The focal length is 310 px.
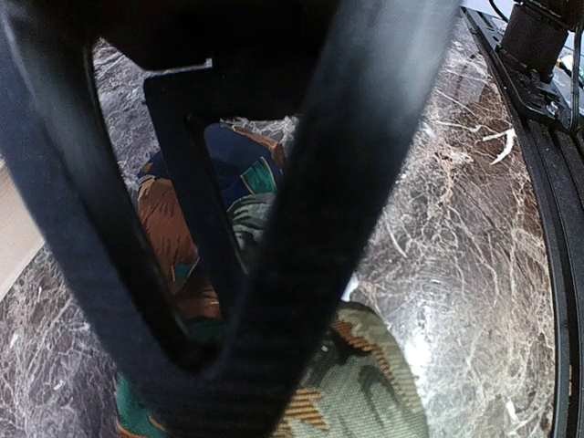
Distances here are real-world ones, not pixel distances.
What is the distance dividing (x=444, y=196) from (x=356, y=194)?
15.0cm

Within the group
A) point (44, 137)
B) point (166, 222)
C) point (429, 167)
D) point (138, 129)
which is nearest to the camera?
point (44, 137)

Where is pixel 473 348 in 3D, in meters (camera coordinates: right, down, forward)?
(0.079, 0.053, 0.107)

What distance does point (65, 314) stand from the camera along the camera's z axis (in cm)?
11.9

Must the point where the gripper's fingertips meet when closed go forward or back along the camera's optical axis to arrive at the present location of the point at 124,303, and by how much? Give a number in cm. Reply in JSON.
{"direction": "back", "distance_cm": 6.4}

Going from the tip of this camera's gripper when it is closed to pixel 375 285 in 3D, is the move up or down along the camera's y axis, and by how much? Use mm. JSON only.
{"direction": "up", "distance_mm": 27}

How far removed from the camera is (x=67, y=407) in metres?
0.095

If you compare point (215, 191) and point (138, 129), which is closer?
point (215, 191)

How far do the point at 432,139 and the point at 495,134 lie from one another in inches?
2.28

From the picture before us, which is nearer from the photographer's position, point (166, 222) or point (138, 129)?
point (166, 222)

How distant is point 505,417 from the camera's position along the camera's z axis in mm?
88

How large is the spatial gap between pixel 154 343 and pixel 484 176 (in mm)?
188

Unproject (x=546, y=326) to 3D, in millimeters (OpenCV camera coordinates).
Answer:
(125, 51, 107)

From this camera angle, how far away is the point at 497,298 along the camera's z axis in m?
0.117

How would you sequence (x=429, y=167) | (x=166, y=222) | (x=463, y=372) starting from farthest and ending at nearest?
(x=429, y=167), (x=166, y=222), (x=463, y=372)

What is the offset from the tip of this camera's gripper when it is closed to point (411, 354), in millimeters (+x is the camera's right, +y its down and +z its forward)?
(48, -1, 16)

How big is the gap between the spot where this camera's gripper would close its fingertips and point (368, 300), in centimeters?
4.8

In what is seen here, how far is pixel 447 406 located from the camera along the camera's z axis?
3.73 inches

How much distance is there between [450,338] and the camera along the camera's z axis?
0.361 feet

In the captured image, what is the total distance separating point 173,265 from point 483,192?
0.164m

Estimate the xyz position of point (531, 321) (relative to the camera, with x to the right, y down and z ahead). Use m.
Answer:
(0.115, 0.047, 0.109)

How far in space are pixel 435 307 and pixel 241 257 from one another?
8.7 centimetres

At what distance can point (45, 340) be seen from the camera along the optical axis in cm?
11.1

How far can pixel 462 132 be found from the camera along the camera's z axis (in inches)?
7.06

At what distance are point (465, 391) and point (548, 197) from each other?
5.34 inches

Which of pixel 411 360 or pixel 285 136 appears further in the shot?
pixel 285 136

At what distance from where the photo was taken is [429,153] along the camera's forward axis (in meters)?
0.168
